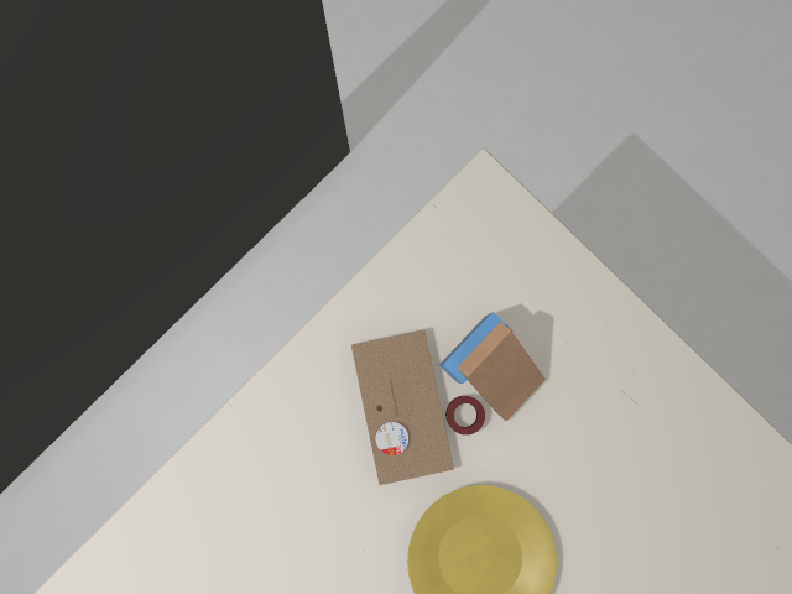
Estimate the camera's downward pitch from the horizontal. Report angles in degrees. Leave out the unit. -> 85
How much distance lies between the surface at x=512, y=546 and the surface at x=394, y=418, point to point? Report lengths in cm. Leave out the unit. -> 23.0
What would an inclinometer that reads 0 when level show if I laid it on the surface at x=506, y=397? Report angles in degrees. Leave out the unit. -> 52
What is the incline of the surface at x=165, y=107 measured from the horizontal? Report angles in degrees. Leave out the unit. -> 90
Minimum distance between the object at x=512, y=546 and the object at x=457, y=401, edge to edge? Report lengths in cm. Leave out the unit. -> 6.5
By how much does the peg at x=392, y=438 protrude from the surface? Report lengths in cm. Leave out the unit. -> 0.7
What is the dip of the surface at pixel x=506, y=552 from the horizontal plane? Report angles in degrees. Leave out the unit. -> 0
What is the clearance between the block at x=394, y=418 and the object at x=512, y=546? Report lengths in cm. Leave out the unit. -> 2.5
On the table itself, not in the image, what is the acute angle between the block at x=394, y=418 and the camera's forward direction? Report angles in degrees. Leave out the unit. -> 16
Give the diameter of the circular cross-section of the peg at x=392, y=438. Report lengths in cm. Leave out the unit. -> 4.3
